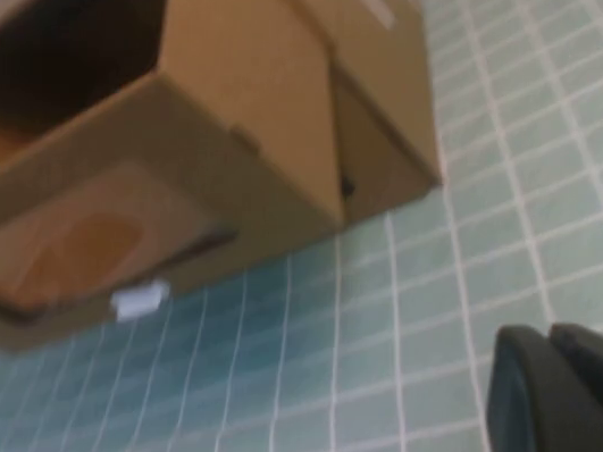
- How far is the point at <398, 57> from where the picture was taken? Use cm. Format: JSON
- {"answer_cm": 56}
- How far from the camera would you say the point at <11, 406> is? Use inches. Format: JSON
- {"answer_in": 27}
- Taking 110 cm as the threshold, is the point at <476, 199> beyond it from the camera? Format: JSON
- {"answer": false}
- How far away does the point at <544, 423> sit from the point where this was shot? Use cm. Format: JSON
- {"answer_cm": 6}
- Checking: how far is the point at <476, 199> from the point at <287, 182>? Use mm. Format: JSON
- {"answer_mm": 196}
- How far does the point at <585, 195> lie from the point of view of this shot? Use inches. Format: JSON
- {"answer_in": 17}
